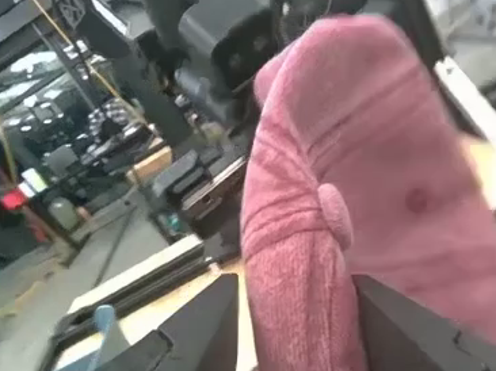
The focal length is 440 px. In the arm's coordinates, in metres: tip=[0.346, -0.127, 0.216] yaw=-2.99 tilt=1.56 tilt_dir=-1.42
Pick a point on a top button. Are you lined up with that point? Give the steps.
Top button: pixel (334, 213)
Going straight down, the gripper lands at: (296, 296)
Gap right in the picture ≈ 0.018 m
Gap up in the picture ≈ -0.005 m, ignoring height (the point only appears above the landing spot because of the viewpoint)
Picture right, in the arm's axes = (cos(yaw), sin(yaw)) = (cos(-2.99), sin(-2.99)) = (-0.989, -0.151)
Picture up, in the arm's axes = (-sin(yaw), cos(yaw)) = (0.151, -0.989)
Move = gap right · picture right + gap up · picture up = 0.018 · (-0.989, -0.151) + (-0.005) · (0.151, -0.989) = (-0.019, 0.002) m
Target = tip + move = (0.346, -0.127) + (-0.019, 0.002) = (0.327, -0.125) m
Length of the move = √((-0.019)² + 0.002²) = 0.019 m
Lined up (within 0.02 m)? 0.019 < 0.02, so yes
